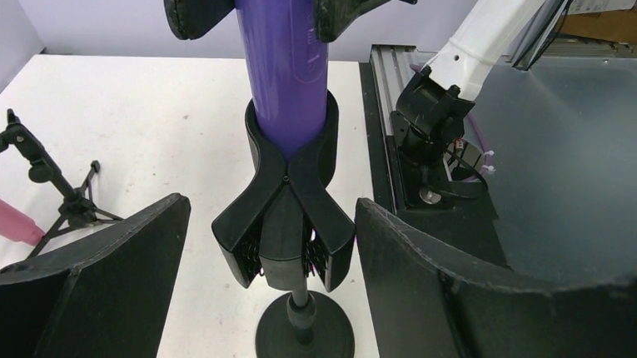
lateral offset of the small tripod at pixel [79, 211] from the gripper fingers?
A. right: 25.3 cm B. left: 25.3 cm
B.
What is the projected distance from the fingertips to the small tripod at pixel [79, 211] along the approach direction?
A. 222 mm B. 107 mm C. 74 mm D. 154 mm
D.
